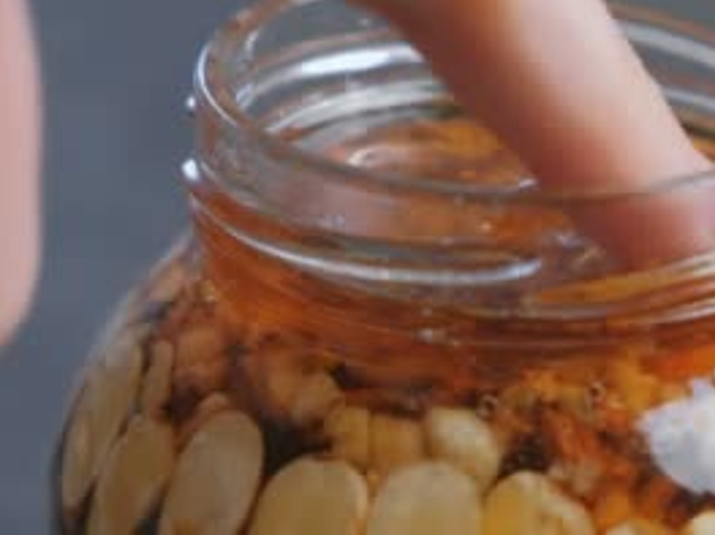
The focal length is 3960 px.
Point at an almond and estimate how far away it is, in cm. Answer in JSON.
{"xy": [99, 416], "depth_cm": 37.8}
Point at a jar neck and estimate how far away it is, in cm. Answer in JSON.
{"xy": [496, 215], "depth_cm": 34.5}
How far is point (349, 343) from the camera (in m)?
0.36
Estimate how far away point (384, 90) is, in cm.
40.1
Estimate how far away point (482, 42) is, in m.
0.32
